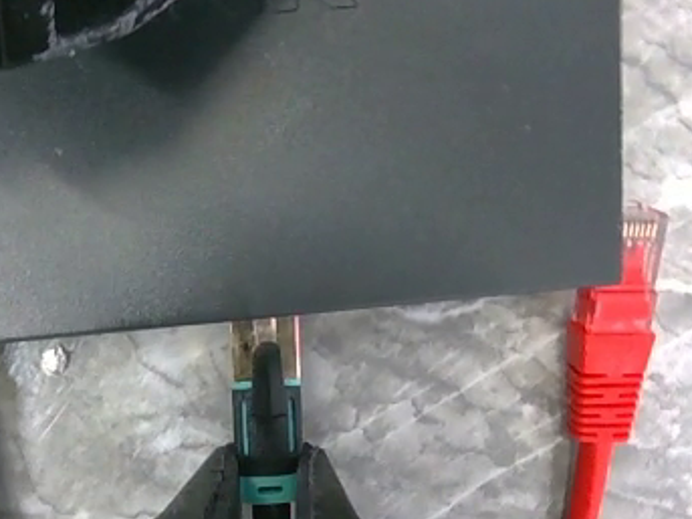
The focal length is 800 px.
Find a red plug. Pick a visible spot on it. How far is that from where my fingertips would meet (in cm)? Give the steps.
Where the fingertips would meet: at (267, 468), depth ≈ 14.9 cm
Red plug: at (610, 328), depth ≈ 14.3 cm
Forward = object depth - fingertip depth = 14.3 - 14.9 = -0.6 cm
Right of the fingertips ≈ 6.2 cm
Down from the fingertips ≈ -2.6 cm
Distance = sqrt(forward^2 + right^2 + down^2) = sqrt((-0.6)^2 + 6.2^2 + (-2.6)^2) = 6.7 cm
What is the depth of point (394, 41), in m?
0.12
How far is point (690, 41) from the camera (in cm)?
14.6
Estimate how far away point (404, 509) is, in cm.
15.7
